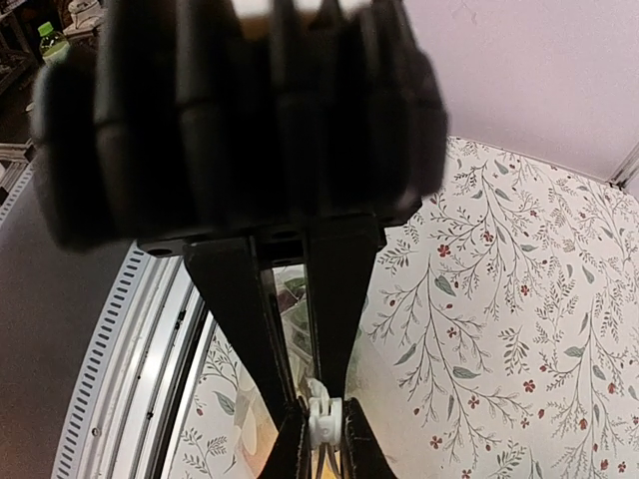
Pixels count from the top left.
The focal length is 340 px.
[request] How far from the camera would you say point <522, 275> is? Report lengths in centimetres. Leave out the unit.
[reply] 40.4
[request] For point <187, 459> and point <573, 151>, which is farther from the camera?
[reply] point <573, 151>
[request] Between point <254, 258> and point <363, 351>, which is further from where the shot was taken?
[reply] point <363, 351>
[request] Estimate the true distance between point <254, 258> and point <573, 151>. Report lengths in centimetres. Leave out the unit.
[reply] 71.5
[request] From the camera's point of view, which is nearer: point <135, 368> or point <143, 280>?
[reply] point <135, 368>
